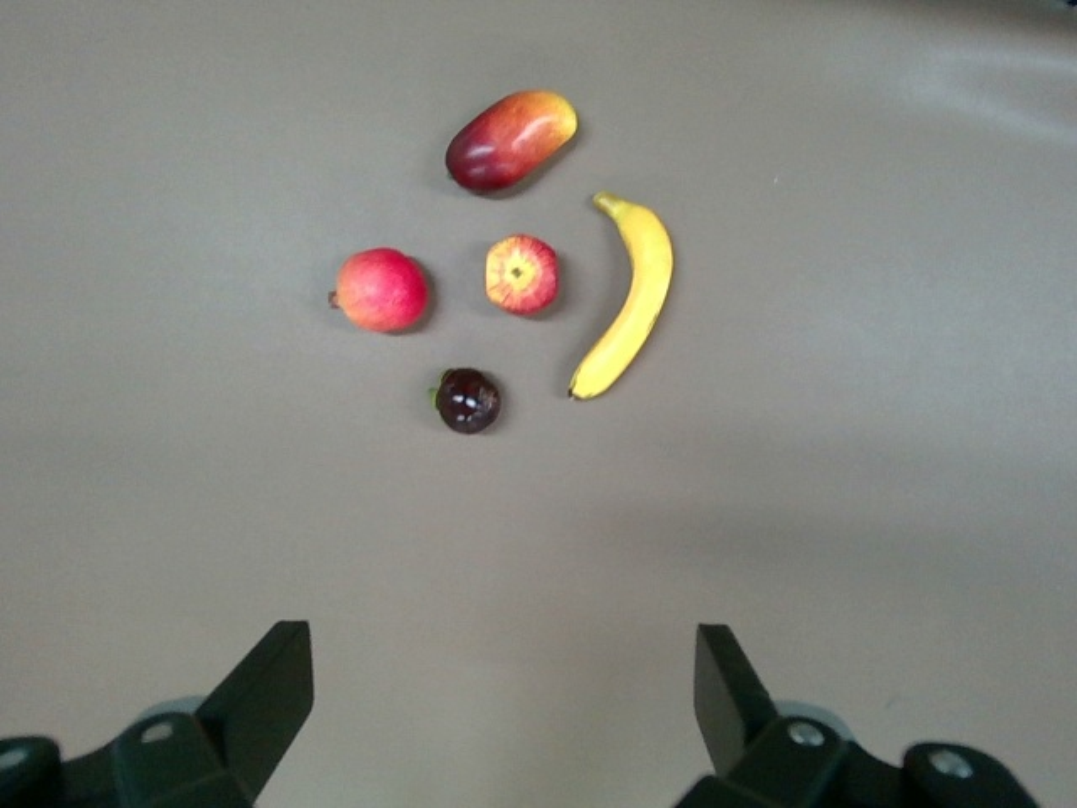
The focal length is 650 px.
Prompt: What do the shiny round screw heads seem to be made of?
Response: Metal

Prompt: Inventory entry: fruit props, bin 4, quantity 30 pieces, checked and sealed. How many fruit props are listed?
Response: 30 pieces

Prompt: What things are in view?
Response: A mango, a pomegranate, an apple, a banana, a dark purple fruit with a green top and two black gripper fingers are on or above a grey surface.

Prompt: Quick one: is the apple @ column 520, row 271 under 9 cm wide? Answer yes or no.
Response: yes

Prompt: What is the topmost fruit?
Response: A red and yellow mango

